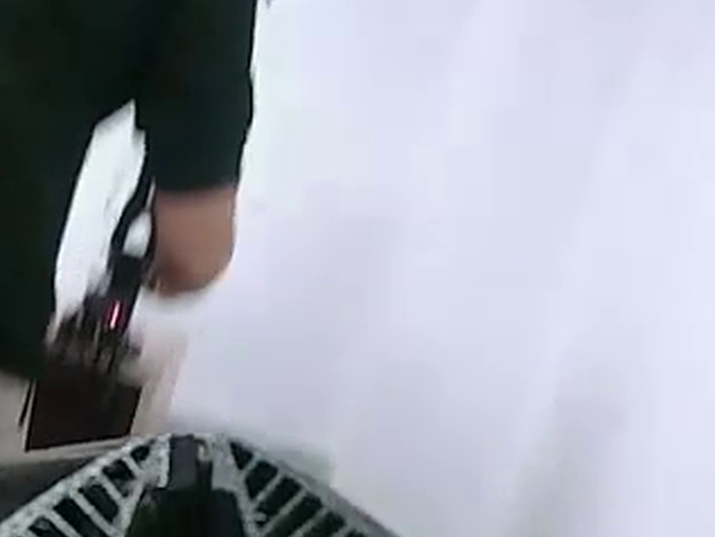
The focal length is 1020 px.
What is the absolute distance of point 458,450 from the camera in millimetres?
1404

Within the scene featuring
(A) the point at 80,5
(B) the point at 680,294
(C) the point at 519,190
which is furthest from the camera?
(C) the point at 519,190

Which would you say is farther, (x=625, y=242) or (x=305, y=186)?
(x=305, y=186)

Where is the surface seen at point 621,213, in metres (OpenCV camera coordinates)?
(0.314, -0.066, 1.269)

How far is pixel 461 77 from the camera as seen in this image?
5.630 ft

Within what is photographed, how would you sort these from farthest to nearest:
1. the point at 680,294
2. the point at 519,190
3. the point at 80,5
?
1. the point at 519,190
2. the point at 680,294
3. the point at 80,5

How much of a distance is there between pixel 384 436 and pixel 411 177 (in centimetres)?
42.8

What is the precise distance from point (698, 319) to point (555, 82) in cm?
49.7

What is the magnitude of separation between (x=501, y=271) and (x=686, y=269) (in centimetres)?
34.0

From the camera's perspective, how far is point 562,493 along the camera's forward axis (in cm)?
120.1

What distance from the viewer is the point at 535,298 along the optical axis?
4.480 ft

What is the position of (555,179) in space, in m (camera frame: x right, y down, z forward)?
(0.264, -0.119, 1.408)

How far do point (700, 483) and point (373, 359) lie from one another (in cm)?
68.3

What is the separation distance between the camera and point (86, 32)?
81.7 cm

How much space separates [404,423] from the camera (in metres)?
1.535

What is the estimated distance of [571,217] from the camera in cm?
135.3

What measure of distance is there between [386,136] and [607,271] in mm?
560

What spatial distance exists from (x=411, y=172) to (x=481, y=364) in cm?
40.7

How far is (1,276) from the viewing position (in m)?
0.817

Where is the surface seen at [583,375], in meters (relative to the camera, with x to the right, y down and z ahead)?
(0.262, 0.126, 1.235)

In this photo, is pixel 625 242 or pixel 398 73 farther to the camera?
pixel 398 73

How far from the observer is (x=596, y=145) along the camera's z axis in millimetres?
1360
